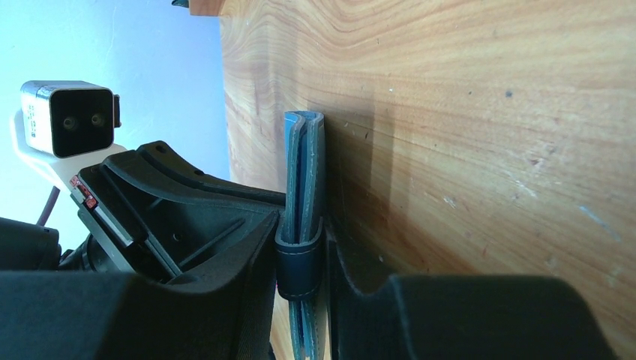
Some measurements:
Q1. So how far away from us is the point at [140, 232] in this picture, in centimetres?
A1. ~18.4 centimetres

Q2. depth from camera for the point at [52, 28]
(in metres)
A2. ~0.507 metres

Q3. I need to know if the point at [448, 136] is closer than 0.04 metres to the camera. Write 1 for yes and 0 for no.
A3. 0

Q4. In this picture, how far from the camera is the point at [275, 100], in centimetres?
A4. ~24.5 centimetres

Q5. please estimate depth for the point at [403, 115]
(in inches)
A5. ~3.9 inches

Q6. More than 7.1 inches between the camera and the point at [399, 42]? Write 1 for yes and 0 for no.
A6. 0

